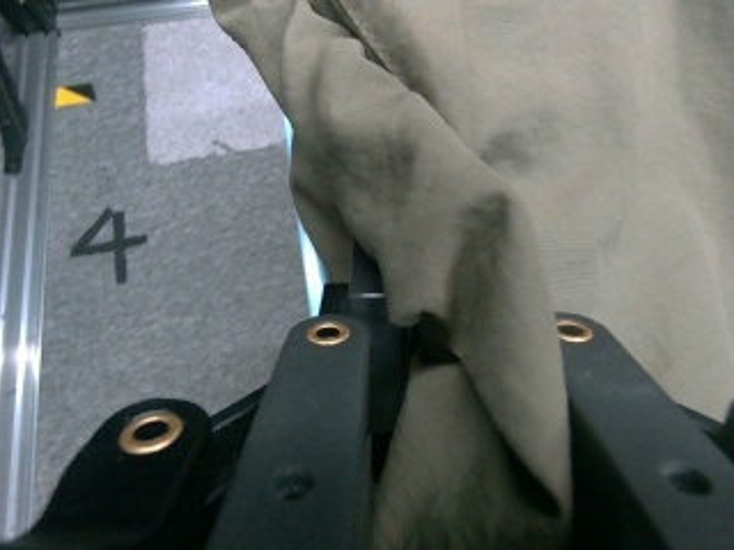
Q: Find the distance between the surface at (x=102, y=88) and the camera. Use centimeters. A rough figure will do.
A: 106 centimetres
Q: At what distance from the camera does the surface at (x=51, y=40) appear, in centimeters? A rough figure will do.
A: 111 centimetres
Q: Estimate the distance between the camera and the surface at (x=10, y=72). Use centimeters. A rough figure will do.
A: 107 centimetres
Q: Determine whether the surface at (x=574, y=415) is positioned at a distance of less than 10 centimetres from the camera. (yes/no)
A: yes
Q: Of the two, the surface at (x=544, y=486) and the surface at (x=83, y=338), which one is farther back?
A: the surface at (x=83, y=338)
Q: Distance from the surface at (x=83, y=338) to the surface at (x=102, y=88), in centimeters? A rough figure will do.
A: 54 centimetres
Q: Give me the depth of the surface at (x=501, y=214). Use centimeters. A rough figure will do.
A: 8 centimetres
